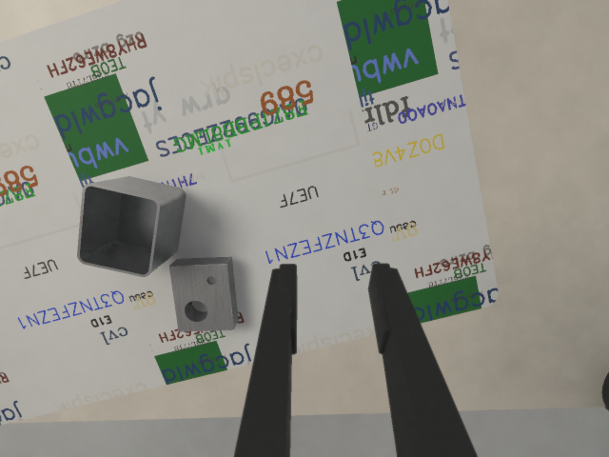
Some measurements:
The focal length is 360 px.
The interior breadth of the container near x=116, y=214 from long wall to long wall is 5.6 cm.
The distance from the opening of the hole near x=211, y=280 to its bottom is 0.4 cm.
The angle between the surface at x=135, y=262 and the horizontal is 90 degrees.
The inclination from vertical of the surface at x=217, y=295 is 90 degrees.
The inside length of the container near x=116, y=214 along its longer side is 6.2 cm.
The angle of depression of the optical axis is 76 degrees.
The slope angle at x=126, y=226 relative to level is 0 degrees.
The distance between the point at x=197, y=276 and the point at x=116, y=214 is 9.4 cm.
